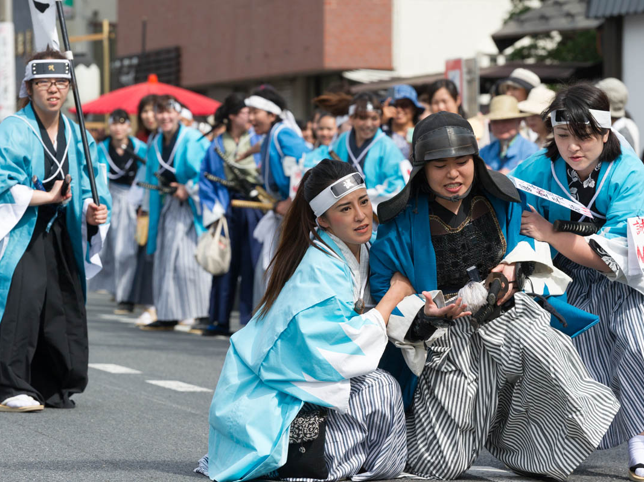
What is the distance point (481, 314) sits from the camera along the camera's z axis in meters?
7.15

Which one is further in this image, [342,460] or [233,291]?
[233,291]

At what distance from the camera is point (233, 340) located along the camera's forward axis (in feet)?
24.2

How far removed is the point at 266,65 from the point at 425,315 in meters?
30.9

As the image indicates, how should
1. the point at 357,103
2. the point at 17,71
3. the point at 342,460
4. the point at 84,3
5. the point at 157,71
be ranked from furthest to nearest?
the point at 84,3 → the point at 157,71 → the point at 17,71 → the point at 357,103 → the point at 342,460

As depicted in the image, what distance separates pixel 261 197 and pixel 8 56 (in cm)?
1279

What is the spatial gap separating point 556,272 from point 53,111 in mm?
3706

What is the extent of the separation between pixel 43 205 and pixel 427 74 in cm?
2301

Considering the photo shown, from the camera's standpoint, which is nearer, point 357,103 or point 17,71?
point 357,103

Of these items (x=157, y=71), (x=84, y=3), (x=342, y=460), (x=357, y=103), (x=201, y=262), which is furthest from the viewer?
(x=84, y=3)

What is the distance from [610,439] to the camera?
7788 mm

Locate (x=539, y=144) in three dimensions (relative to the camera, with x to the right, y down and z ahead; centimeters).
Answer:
(166, -74, 1455)

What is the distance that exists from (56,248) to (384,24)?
25269 millimetres

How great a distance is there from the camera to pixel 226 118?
55.8ft

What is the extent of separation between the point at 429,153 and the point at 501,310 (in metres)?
0.66

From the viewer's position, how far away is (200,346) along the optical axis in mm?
15316

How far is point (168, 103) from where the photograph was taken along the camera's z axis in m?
17.2

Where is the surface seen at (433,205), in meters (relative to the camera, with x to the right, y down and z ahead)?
(0.44, -0.14, 7.56)

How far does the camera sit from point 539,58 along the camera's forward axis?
3059 centimetres

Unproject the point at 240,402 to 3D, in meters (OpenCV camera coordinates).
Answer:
(-0.30, 0.60, 7.07)

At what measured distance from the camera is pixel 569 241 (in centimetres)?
752

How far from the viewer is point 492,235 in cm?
754

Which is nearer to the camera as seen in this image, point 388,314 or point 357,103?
point 388,314
